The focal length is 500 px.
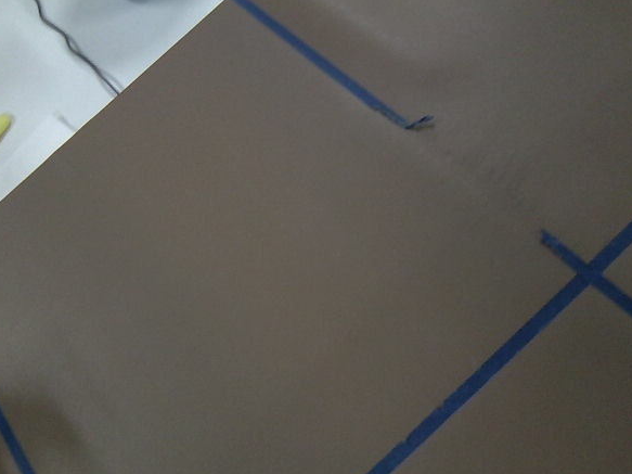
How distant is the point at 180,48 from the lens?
0.475 m

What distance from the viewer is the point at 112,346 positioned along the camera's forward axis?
15.49 inches

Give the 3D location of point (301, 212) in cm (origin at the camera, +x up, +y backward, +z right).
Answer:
(1.9, -39.3, -1.1)

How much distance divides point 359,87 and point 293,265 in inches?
6.23

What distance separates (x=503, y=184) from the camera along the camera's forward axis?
1.192 feet

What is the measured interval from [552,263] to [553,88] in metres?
0.136

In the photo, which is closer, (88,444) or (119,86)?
(88,444)

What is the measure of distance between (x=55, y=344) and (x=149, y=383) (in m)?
0.093

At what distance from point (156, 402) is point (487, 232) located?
0.270 meters

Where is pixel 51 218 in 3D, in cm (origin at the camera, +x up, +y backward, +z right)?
(1.6, -44.7, -23.4)

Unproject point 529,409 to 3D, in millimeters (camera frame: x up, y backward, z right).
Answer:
(-108, -314, 133)

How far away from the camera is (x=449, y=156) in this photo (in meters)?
0.379

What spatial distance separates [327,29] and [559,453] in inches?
14.52

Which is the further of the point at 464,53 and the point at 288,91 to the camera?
the point at 288,91

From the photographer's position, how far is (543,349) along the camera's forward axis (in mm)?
322

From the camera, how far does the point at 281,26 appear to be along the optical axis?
1.494ft

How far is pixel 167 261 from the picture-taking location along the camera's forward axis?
40.6 cm

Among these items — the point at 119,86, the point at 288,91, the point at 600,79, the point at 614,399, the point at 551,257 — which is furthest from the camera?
the point at 119,86

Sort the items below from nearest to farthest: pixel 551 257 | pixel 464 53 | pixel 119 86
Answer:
pixel 551 257
pixel 464 53
pixel 119 86

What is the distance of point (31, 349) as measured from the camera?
409mm

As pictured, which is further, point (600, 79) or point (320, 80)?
point (320, 80)

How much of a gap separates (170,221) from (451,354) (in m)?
0.243

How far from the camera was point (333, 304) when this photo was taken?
0.364 metres
